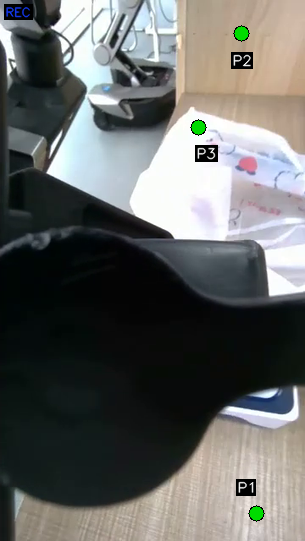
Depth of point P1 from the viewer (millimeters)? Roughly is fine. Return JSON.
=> {"estimate_mm": 241}
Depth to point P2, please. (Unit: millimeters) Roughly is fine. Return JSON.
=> {"estimate_mm": 534}
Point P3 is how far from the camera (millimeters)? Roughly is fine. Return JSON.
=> {"estimate_mm": 355}
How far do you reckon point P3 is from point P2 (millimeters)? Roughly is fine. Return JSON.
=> {"estimate_mm": 351}
